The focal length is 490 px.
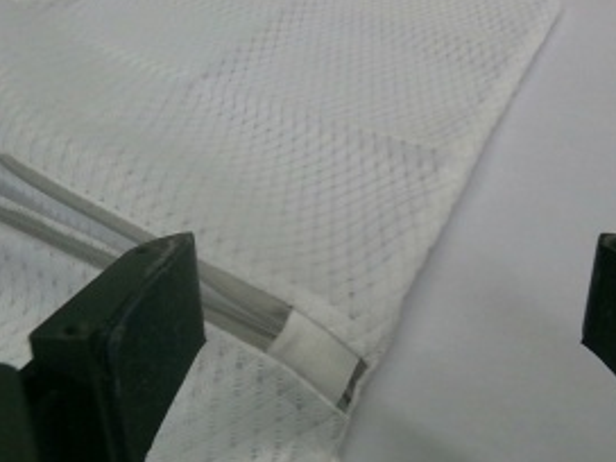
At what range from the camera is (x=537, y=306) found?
0.163 meters

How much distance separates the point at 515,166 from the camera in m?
0.210

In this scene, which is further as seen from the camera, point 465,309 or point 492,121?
point 492,121

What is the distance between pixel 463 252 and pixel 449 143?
0.064 metres

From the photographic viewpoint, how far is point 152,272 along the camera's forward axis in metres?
0.086

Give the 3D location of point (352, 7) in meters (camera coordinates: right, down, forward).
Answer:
(0.029, -0.143, 0.318)

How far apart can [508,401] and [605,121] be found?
159 mm

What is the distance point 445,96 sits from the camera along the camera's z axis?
0.247m

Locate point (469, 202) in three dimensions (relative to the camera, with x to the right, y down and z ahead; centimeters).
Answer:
(6.8, -1.2, 19.9)

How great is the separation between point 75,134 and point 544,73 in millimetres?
237

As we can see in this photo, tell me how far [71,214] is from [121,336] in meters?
0.154

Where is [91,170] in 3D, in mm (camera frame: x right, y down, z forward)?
(-91, -25, 221)

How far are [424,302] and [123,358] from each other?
118 mm

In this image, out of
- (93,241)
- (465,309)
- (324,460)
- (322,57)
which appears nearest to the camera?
(324,460)

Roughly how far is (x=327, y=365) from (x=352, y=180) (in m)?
0.087

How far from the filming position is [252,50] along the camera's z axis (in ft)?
0.952

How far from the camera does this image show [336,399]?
0.149m

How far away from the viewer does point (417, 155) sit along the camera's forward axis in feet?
0.720

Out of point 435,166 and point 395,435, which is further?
point 435,166

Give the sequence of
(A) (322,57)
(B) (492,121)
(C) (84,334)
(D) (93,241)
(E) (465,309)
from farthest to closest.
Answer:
(A) (322,57) → (B) (492,121) → (D) (93,241) → (E) (465,309) → (C) (84,334)

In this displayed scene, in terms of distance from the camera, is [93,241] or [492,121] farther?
[492,121]

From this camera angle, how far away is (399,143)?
8.89 inches

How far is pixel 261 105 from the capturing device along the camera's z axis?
0.831ft
